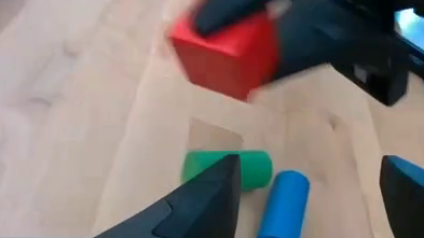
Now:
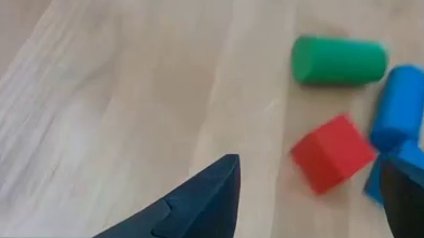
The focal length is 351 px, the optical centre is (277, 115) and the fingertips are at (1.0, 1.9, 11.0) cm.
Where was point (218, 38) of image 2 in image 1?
[109, 154]
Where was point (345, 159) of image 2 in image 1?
out of view
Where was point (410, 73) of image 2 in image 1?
[292, 179]
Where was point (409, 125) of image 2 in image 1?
[288, 233]
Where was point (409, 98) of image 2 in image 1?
[290, 205]
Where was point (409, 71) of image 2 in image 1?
[291, 177]
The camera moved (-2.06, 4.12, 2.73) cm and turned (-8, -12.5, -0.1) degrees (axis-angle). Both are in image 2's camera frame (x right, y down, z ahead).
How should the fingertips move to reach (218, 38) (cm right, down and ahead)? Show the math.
Same point in image 1: (109, 154)
Lens distortion: small
Without the rotation = (109, 154) rotated by (8, 12.5, 0.1) degrees = (196, 103)
Shift in y = 103 - 38 = 65 px
Pixels from centre = 103 - 115 = -12 px
Depth = (focal length * move down - pixels from centre * move ahead) / shift = (351 * 4.12 - (-12) * 2.73) / 65 = (1446.12 - (-32.76)) / 65 = 1478.88 / 65 = 22.8 cm
Right of the camera = (x - centre x) * depth / focal length = (218 - 277) * 22.8 / 351 = -3.8 cm
Down from the camera = (y - centre y) * depth / focal length = (38 - 115) * 22.8 / 351 = -5.0 cm
Offset = (right, down, depth) - fingertips = (-3.8, -5.0, 22.8) - (1.0, 1.9, 11.0) = (-4.8, -6.9, 11.8) cm
Is that point where the fingertips would close? no
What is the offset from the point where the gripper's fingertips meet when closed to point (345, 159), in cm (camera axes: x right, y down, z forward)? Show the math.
Same point in image 1: out of view, so can't triangulate
Depth by eye: about 18.1 cm
Right of the camera = (x - centre x) * depth / focal length = (345 - 277) * 18.1 / 351 = 3.5 cm
Down from the camera = (y - centre y) * depth / focal length = (159 - 115) * 18.1 / 351 = 2.3 cm
Offset = (right, down, depth) - fingertips = (3.5, 2.3, 18.1) - (1.0, 1.9, 11.0) = (2.5, 0.4, 7.1) cm
Is that point where the fingertips would close? no
